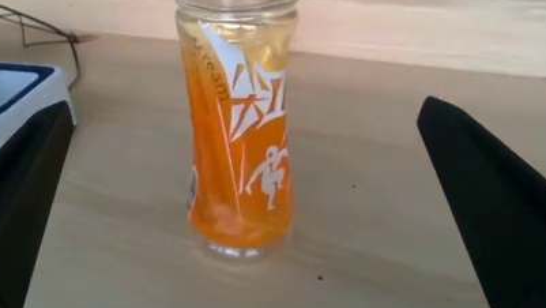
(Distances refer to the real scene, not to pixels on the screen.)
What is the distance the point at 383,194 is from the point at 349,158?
5.4 centimetres

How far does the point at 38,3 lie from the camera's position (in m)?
0.747

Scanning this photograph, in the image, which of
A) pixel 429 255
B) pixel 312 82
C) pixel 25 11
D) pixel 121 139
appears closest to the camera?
pixel 429 255

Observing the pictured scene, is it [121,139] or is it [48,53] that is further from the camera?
[48,53]

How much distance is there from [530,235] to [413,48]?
1.707 feet

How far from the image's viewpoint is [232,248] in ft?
0.900

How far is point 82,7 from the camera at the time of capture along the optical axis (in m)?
0.718

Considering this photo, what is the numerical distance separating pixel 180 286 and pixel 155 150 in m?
0.167

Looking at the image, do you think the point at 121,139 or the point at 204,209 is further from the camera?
the point at 121,139

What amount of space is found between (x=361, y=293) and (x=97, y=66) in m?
0.490

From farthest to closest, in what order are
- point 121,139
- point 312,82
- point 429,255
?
point 312,82, point 121,139, point 429,255

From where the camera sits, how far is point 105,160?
40.0 centimetres

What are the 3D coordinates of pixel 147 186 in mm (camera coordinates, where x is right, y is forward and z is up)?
(-107, 368, -27)

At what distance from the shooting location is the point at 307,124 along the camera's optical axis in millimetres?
455

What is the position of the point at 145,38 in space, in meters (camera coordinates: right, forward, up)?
(-0.210, 0.698, 0.189)

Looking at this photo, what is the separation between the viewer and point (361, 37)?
1.934 ft

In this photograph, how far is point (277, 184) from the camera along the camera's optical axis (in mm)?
266

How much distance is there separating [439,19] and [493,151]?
1.627 ft

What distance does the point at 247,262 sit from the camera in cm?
29.7

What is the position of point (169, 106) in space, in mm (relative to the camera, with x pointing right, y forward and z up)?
(-118, 490, 53)

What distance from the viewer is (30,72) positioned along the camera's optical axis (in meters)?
0.395

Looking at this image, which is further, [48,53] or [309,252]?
[48,53]

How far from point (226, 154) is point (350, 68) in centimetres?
37.6
